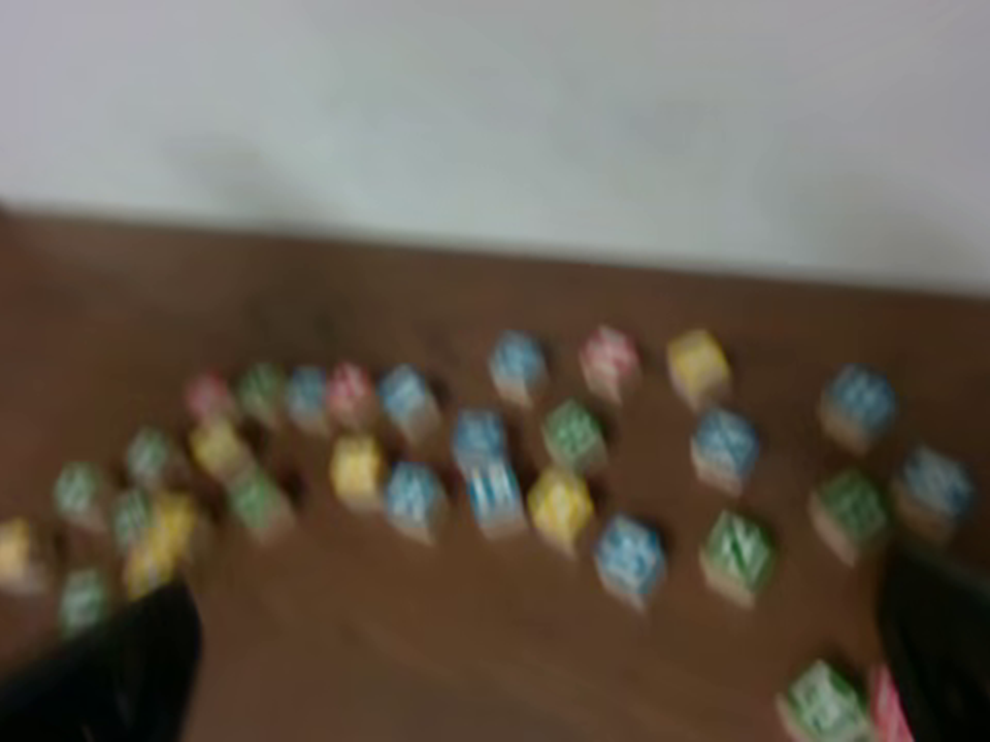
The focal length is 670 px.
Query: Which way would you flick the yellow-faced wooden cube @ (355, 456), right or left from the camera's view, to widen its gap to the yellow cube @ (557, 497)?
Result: left
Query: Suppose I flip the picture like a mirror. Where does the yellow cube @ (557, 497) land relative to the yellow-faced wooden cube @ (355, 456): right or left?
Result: left
